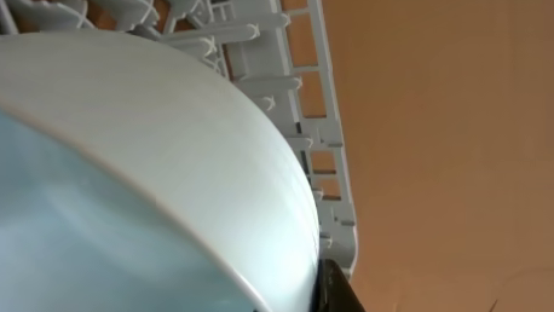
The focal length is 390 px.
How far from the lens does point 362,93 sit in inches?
18.57

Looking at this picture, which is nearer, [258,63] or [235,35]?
[235,35]

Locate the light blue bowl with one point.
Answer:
(105, 195)

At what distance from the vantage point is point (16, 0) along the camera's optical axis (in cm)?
20.1

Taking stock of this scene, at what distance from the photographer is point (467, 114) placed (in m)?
0.433

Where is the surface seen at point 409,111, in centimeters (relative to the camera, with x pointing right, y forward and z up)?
(15.9, 45.7, 5.3)

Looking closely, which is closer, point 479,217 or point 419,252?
point 479,217

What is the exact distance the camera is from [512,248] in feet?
1.544

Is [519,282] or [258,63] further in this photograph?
[519,282]

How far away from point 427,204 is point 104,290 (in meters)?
0.439

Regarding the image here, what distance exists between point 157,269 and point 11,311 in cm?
4.0

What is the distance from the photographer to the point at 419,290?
1.786 ft

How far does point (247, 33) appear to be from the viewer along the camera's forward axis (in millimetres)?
267

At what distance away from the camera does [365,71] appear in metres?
0.460

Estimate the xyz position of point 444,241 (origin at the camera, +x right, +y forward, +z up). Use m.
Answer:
(0.219, 0.503, -0.111)

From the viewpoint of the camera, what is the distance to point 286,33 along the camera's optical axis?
360mm

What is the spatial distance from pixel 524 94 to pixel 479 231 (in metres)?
0.179

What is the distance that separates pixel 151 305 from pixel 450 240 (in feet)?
1.492
